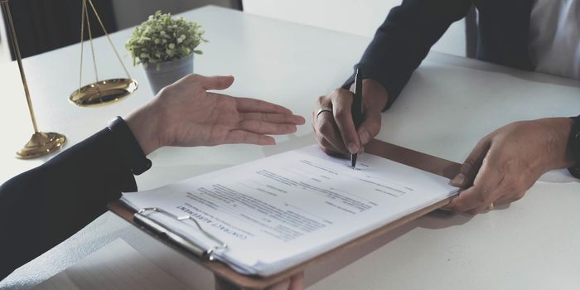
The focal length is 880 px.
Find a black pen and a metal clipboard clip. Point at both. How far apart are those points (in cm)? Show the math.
Black pen: pixel (356, 108), depth ≈ 97.5 cm
Metal clipboard clip: pixel (177, 236), depth ≈ 77.6 cm
Gap across the image ≈ 21.1 cm
Depth gap = 97.5 - 77.6 = 19.9 cm
Total distance = √(gap across the image² + depth gap²) = √(21.1² + 19.9²) = 29.0 cm
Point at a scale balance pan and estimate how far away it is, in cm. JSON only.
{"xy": [103, 92], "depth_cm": 114.6}
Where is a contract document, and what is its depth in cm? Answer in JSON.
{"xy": [290, 205], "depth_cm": 83.4}
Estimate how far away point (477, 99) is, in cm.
112.0
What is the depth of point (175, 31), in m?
1.116
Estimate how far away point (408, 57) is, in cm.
117.0
